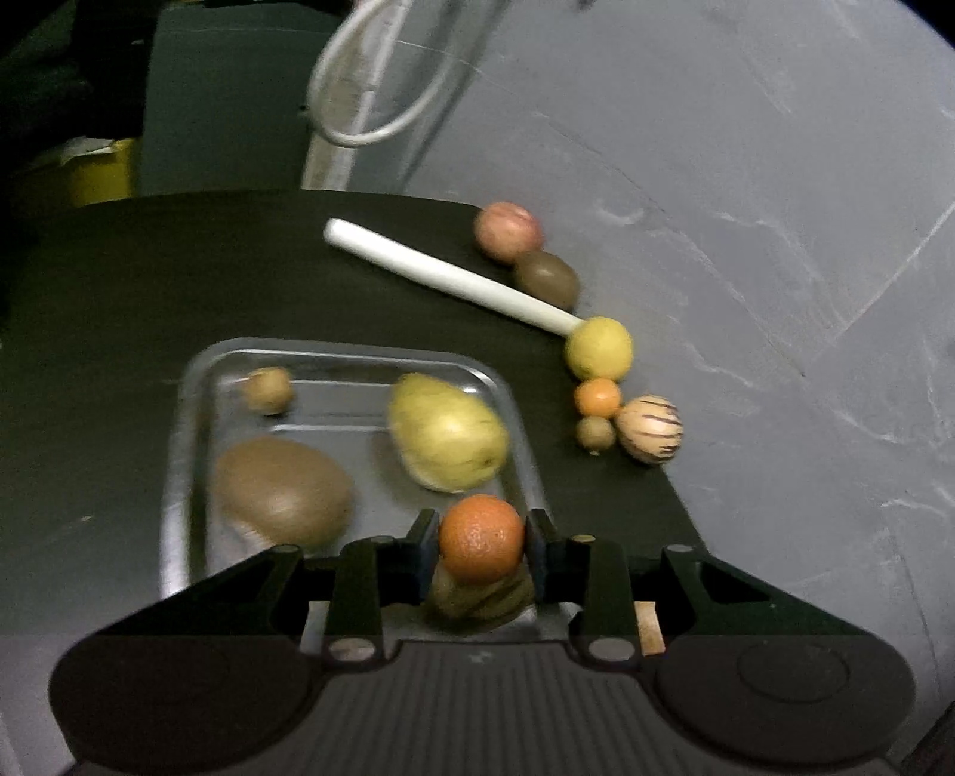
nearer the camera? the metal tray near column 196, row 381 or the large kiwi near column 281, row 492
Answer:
large kiwi
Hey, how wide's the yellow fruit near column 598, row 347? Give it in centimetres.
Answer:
5.6
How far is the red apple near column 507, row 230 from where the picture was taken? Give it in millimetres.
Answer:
389
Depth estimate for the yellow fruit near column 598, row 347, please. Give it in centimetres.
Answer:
33.4
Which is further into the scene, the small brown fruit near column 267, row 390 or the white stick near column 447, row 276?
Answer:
white stick
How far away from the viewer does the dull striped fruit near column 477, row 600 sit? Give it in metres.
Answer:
0.185
